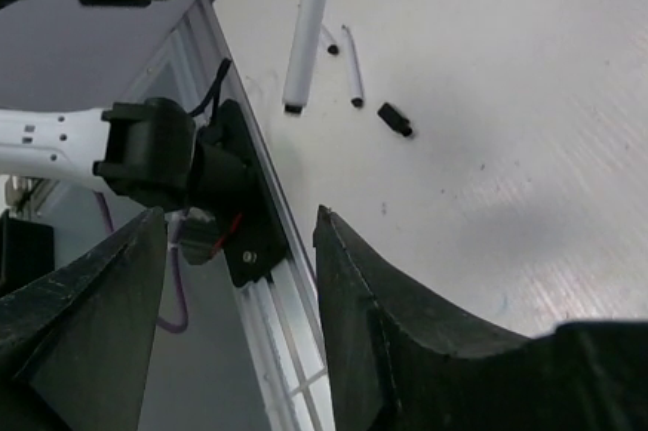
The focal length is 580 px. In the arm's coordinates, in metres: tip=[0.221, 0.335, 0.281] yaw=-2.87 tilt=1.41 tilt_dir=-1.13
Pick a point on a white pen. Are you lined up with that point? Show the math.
White pen: at (304, 45)
Going straight down, the gripper lands at: (622, 335)
Offset right in the picture ~ -0.016 m
Offset up in the picture ~ 0.088 m
Picture right, in the arm's axes = (cos(yaw), sin(yaw)) = (cos(-2.87), sin(-2.87)) = (-0.963, -0.268)
Picture up, in the arm's axes = (-sin(yaw), cos(yaw)) = (0.268, -0.963)
Move = offset right * picture right + offset up * picture up = -0.016 * (-0.963, -0.268) + 0.088 * (0.268, -0.963) = (0.039, -0.080) m
Goal = tip + move = (0.221, 0.335) + (0.039, -0.080) = (0.260, 0.255) m
Length of the move = sqrt(0.039**2 + (-0.080)**2) = 0.089 m
Lined up (within 0.02 m)? 0.089 >= 0.02, so no
